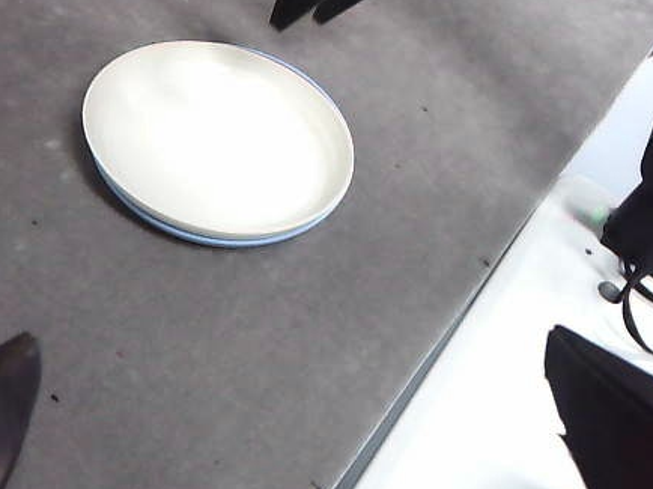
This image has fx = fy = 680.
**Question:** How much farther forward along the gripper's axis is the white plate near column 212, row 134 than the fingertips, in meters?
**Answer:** 0.410 m

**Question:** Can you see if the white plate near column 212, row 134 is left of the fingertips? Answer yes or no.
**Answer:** Yes

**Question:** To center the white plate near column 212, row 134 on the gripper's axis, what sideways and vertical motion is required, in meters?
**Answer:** Left by 0.066 m / down by 0.080 m

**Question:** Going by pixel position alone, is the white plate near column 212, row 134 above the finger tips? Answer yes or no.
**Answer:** Yes

